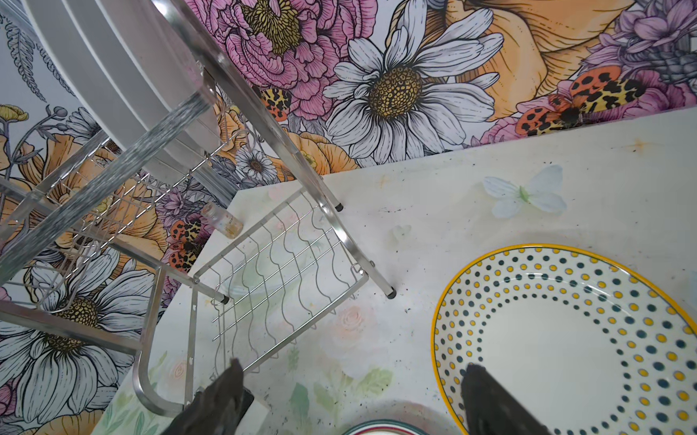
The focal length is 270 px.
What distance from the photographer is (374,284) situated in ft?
1.398

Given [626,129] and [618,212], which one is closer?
[618,212]

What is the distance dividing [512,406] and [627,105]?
1.767 ft

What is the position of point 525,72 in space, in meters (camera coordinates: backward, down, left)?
(-0.395, -0.200, -0.262)

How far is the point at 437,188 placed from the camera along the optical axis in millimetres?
479

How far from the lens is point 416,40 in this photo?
1.324ft

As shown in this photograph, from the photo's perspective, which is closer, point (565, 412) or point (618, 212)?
point (565, 412)

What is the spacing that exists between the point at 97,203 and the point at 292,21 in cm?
38.6

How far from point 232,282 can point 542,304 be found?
56.8 cm

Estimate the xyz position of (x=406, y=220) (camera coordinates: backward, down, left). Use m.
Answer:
(-0.469, 0.007, -0.102)

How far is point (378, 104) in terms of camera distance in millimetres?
502

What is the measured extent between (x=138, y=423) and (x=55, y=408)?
18.6cm

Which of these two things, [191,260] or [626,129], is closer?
[626,129]

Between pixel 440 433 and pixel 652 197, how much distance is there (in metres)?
0.367

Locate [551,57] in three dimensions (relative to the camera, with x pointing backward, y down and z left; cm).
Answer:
(-37.4, -20.9, -28.4)

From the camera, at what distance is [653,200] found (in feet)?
1.036

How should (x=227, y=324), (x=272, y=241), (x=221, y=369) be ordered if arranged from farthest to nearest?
(x=272, y=241)
(x=227, y=324)
(x=221, y=369)

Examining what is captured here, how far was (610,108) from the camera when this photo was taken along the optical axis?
1.329 feet

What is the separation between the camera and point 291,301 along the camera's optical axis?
19.15 inches

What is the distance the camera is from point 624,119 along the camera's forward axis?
40.5 cm

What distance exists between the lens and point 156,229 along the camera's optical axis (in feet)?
2.283

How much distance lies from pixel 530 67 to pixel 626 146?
0.168 metres

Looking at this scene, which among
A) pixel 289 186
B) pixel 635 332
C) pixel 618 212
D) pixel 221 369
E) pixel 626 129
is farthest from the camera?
pixel 289 186
